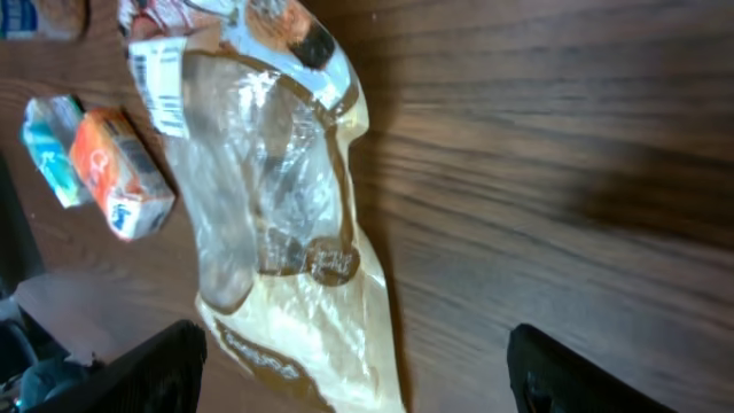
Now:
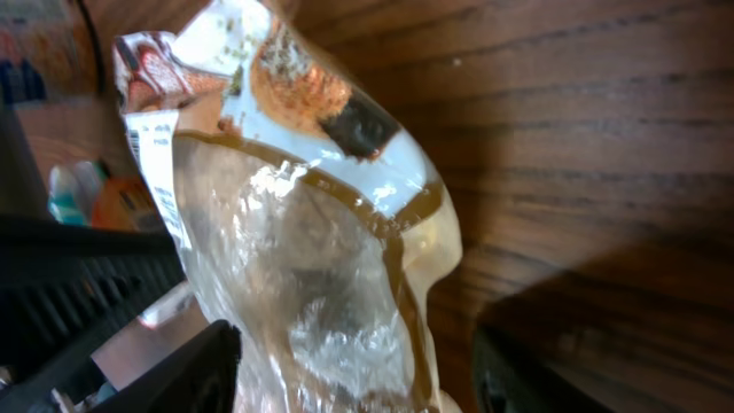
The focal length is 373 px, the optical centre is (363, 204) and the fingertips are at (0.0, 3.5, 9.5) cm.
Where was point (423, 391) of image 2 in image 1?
[348, 236]
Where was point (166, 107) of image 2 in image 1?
[174, 35]
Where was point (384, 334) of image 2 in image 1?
[323, 187]
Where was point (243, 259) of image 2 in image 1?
[233, 138]
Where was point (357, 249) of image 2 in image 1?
[308, 130]
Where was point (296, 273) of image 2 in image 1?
[267, 149]
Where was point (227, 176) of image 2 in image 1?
[225, 79]
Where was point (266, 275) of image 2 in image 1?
[247, 150]
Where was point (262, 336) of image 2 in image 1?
[242, 199]
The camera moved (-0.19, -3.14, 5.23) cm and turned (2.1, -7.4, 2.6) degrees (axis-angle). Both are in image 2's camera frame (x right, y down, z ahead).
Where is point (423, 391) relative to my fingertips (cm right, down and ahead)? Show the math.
Match in image 1: (348, 236)
Lens distortion: small
With the camera's turn undone = (348, 236) rotated by (-2.1, 7.4, -2.6) degrees = (398, 250)
Parallax in y = 250 - 391 = -141 px
Pixels from centre = 250 - 204 = 46 px
Depth = (focal length * move down - pixels from centre * move ahead) / parallax = (373 * (-3.14) - 46 * 5.23) / (-141) = (-1171.22 - 240.58) / (-141) = -1411.8 / (-141) = 10.0 cm
Right of the camera = (x - centre x) * depth / focal length = (423 - 363) * 10.0 / 373 = 1.6 cm
Down from the camera = (y - centre y) * depth / focal length = (391 - 204) * 10.0 / 373 = 5.0 cm
From the fingertips = (right, down, depth) - fingertips = (1.6, 5.0, 10.0) - (0.0, 3.5, 9.5) = (1.6, 1.5, 0.5) cm
If I closed now, would that point be between the fingertips? maybe
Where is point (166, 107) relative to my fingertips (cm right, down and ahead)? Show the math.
Match in image 1: (174, 35)
Lens distortion: small
With the camera's turn undone = (174, 35) rotated by (-2.1, 7.4, -2.6) degrees = (227, 67)
Parallax in x = 227 - 166 = 61 px
Pixels from centre = 227 - 363 = -136 px
Depth = (focal length * move right - pixels from centre * move ahead) / parallax = (373 * (-0.19) - (-136) * 5.23) / 61 = (-70.87 - (-711.28)) / 61 = 640.41 / 61 = 10.5 cm
Right of the camera = (x - centre x) * depth / focal length = (166 - 363) * 10.5 / 373 = -5.5 cm
Down from the camera = (y - centre y) * depth / focal length = (107 - 204) * 10.5 / 373 = -2.7 cm
From the fingertips = (right, down, depth) - fingertips = (-5.5, -2.7, 10.5) - (0.0, 3.5, 9.5) = (-5.5, -6.2, 1.0) cm
If I closed now, would that point be between the fingertips? no
